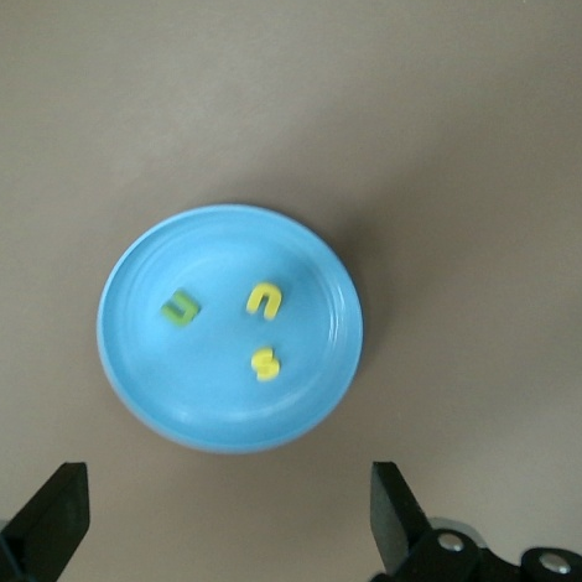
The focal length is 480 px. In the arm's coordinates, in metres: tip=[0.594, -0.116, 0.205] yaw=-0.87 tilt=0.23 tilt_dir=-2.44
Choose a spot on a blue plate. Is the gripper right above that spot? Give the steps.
Blue plate: pixel (233, 230)
Going straight down, the gripper lands at: (246, 287)
Gap right in the picture ≈ -0.008 m
Gap up in the picture ≈ 0.045 m
Picture right, in the arm's axes = (cos(yaw), sin(yaw)) = (cos(-0.87), sin(-0.87)) = (0.645, -0.764)
Picture up, in the arm's axes = (-sin(yaw), cos(yaw)) = (0.764, 0.645)
Move = gap right × picture right + gap up × picture up = -0.008 × (0.645, -0.764) + 0.045 × (0.764, 0.645) = (0.029, 0.035) m
New position = tip + move = (0.594, -0.116) + (0.029, 0.035) = (0.623, -0.081) m
Length of the move = √(0.029² + 0.035²) = 0.045 m
Lined up (within 0.02 m)? 0.045 ≥ 0.02, so no
